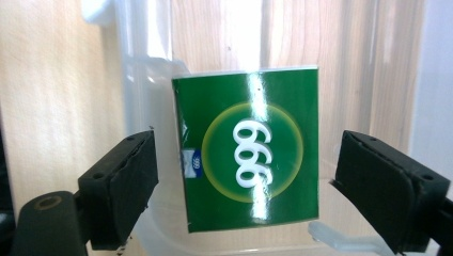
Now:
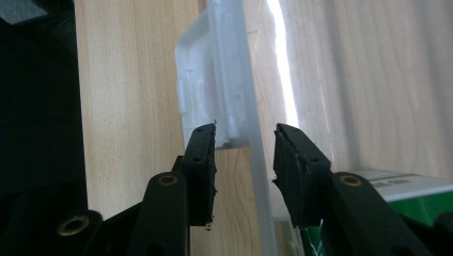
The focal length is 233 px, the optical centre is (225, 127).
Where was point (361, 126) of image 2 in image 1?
[274, 38]
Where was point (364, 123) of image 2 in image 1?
[278, 36]
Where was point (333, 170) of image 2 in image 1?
hidden
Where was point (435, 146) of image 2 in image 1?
[331, 66]
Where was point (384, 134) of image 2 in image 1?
[292, 49]
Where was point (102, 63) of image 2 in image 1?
out of view
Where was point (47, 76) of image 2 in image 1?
out of view
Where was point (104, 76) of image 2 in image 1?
out of view
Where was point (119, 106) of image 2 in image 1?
out of view
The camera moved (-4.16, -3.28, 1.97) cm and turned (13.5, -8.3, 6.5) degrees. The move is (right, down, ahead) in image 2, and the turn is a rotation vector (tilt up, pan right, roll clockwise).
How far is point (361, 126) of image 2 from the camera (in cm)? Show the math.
Match in image 1: (274, 38)
Lens distortion: small
Corrected for the turn = (274, 38) rotated by (-13.5, 8.3, -6.5) degrees = (299, 88)
Shift in x = 299 - 361 = -62 px
Pixels from centre = 299 - 225 = 74 px
Depth = (focal length × move right - pixels from centre × move ahead) / shift = (233 × (-4.16) - 74 × 1.97) / (-62) = (-969.28 - 145.78) / (-62) = -1115.06 / (-62) = 18.0 cm
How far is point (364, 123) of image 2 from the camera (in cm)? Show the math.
Match in image 1: (278, 36)
Lens distortion: small
Corrected for the turn = (278, 36) rotated by (-13.5, 8.3, -6.5) degrees = (303, 86)
Shift in x = 303 - 364 = -61 px
Pixels from centre = 303 - 225 = 78 px
Depth = (focal length × move right - pixels from centre × move ahead) / shift = (233 × (-4.16) - 78 × 1.97) / (-61) = (-969.28 - 153.66) / (-61) = -1122.94 / (-61) = 18.4 cm
